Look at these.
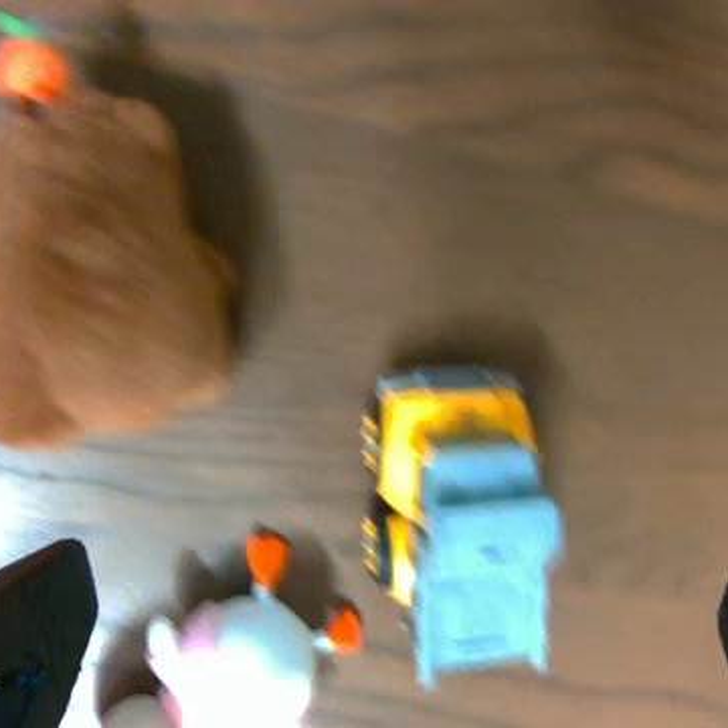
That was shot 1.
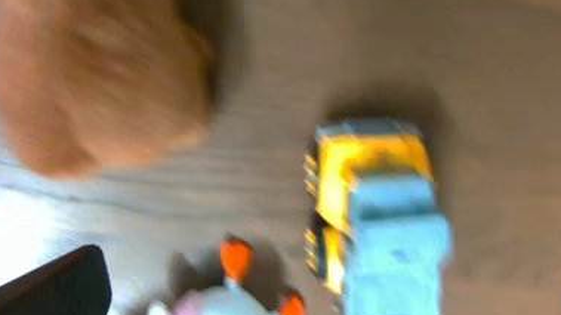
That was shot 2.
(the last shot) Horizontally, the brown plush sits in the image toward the left.
